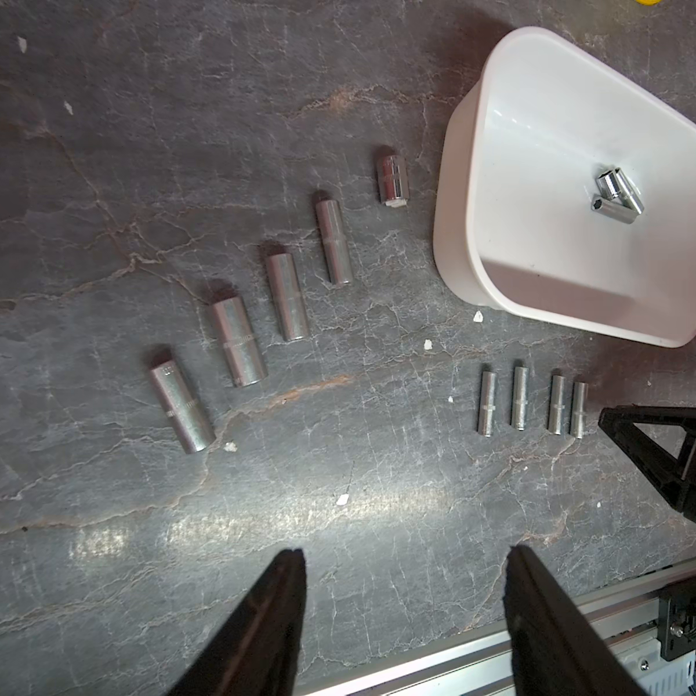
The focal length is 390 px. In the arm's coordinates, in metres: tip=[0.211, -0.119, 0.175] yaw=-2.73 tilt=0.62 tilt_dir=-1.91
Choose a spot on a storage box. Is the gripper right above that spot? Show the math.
Storage box: pixel (459, 240)
Going straight down, the gripper lands at: (288, 423)
Offset right in the image ≈ 0.090 m
Offset up in the image ≈ 0.105 m
Image right, in the arm's axes = (cos(yaw), sin(yaw)) = (cos(-2.73), sin(-2.73)) = (-0.916, -0.400)
Image up, in the arm's axes = (-sin(yaw), cos(yaw)) = (0.400, -0.916)
Move = offset right * image right + offset up * image up = 0.090 * (-0.916, -0.400) + 0.105 * (0.400, -0.916) = (-0.040, -0.132) m
New position = tip + move = (0.211, -0.119) + (-0.040, -0.132) = (0.171, -0.251) m
Distance to move = sqrt((-0.040)^2 + (-0.132)^2) = 0.138 m
Lined up (within 0.02 m)? 0.138 >= 0.02, so no
